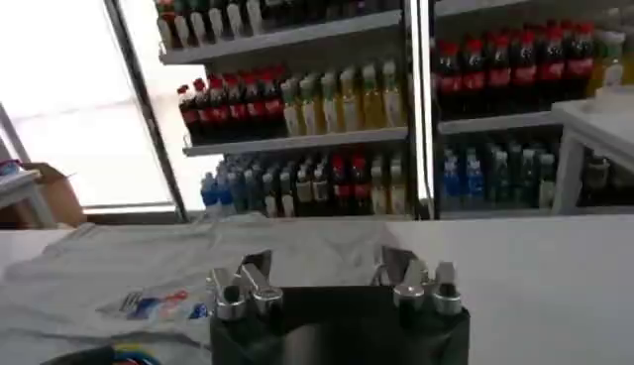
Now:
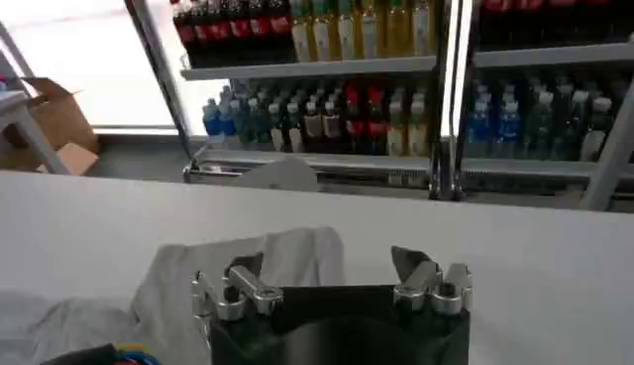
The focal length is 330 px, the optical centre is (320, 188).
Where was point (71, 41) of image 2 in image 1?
[74, 128]
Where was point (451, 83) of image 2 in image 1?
[422, 148]
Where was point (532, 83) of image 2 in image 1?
[488, 145]
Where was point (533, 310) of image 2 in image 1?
[494, 280]
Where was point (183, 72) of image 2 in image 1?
[184, 150]
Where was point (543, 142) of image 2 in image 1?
[506, 193]
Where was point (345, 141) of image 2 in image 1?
[333, 204]
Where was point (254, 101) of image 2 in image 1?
[249, 172]
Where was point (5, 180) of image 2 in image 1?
[44, 237]
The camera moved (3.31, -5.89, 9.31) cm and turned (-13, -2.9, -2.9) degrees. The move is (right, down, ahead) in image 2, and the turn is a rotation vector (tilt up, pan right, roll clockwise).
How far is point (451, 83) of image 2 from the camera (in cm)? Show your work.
Match in image 1: (422, 148)
Lens distortion: small
Corrected for the turn = (422, 148) rotated by (13, 2.9, 2.9) degrees = (451, 73)
Parallax in y = 73 − 83 = -10 px
Pixels from centre = 73 − 188 = -115 px
Depth = (focal length × move down − pixels from centre × move ahead) ÷ parallax = (330 × (-5.89) − (-115) × 9.31) ÷ (-10) = (-1943.7 − (-1070.65)) ÷ (-10) = -873.05 ÷ (-10) = 87.3 cm
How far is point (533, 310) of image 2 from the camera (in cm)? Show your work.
Match in image 1: (494, 280)
Lens distortion: small
Corrected for the turn = (494, 280) rotated by (13, 2.9, 2.9) degrees = (506, 213)
Parallax in y = 213 − 310 = -97 px
Pixels from centre = 213 − 188 = 25 px
Depth = (focal length × move down − pixels from centre × move ahead) ÷ parallax = (330 × (-5.89) − 25 × 9.31) ÷ (-97) = (-1943.7 − 232.75) ÷ (-97) = -2176.45 ÷ (-97) = 22.4 cm
